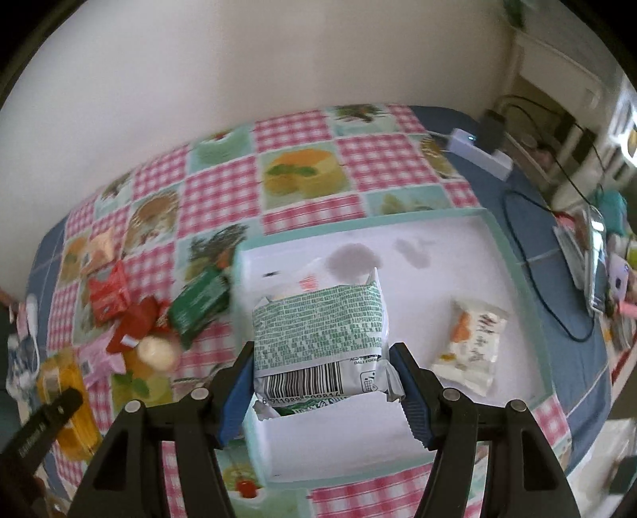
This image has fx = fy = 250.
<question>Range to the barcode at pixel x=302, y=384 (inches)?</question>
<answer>~3.6 in.</answer>
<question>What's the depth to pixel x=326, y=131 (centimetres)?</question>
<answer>~34.0 cm.</answer>
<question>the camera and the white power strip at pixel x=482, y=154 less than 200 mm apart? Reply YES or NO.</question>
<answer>NO.</answer>
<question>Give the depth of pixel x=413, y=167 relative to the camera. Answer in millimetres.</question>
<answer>~307 mm.</answer>
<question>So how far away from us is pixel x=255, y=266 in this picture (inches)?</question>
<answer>~9.7 in.</answer>
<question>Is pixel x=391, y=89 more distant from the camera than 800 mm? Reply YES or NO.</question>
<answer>NO.</answer>
